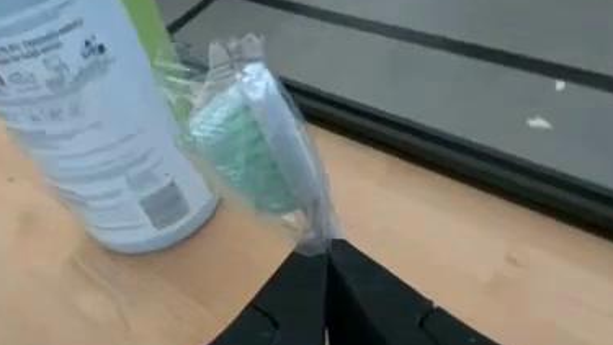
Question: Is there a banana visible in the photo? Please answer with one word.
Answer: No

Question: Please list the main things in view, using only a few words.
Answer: Black gripper, plastic-wrapped green and white item, labelled container, wooden surface

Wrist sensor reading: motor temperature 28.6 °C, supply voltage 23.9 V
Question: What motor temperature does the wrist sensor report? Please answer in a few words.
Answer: 28.6 °C

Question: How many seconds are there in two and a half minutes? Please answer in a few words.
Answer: 150 seconds

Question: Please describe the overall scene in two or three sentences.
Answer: A black gripper holds a green and white item in clear plastic wrapping above a light wooden surface. A white and green container with printed text stands on the left. A grey area with dark strips lies beyond the wooden surface.

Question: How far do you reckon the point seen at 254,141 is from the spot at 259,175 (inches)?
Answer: 0.3 in

